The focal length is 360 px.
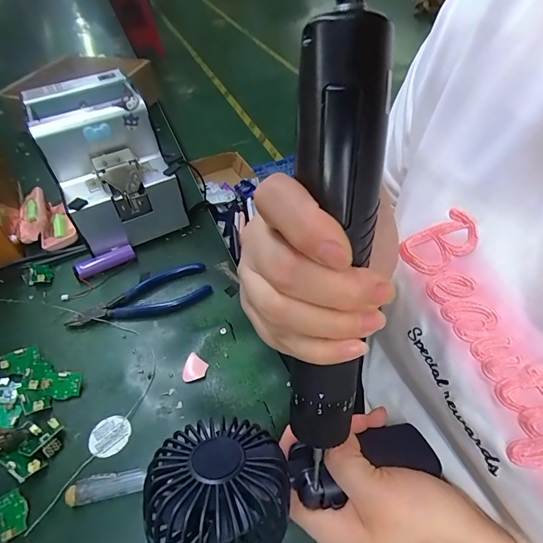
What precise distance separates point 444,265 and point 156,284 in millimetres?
309

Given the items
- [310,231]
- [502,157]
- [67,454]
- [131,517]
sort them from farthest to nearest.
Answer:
1. [67,454]
2. [131,517]
3. [502,157]
4. [310,231]

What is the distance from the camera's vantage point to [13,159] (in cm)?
57.8

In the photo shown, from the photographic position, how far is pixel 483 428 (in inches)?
7.77

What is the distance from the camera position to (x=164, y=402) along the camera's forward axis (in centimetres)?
32.8

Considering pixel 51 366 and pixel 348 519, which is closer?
pixel 348 519

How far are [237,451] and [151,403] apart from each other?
0.444 feet

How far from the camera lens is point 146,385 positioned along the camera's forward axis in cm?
34.0

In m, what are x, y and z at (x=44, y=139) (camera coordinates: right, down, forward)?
(-0.233, -0.136, 0.375)

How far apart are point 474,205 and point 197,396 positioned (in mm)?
270

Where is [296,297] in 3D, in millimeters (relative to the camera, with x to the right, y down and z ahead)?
(10, 11, 153)

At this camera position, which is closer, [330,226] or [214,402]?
[330,226]

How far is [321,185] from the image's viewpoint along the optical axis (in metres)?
0.151

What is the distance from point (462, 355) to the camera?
0.699ft

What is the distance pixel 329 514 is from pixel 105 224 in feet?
1.180

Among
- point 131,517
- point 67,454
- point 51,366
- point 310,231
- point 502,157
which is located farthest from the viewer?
point 51,366

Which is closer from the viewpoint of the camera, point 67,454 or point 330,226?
point 330,226

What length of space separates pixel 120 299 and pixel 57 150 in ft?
0.565

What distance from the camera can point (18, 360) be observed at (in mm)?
344

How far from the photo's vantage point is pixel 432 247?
231mm

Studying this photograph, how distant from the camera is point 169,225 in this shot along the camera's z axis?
0.462 metres

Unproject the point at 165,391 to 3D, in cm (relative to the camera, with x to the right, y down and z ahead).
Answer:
(-9.8, 11.0, 33.7)

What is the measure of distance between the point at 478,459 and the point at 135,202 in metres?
0.390
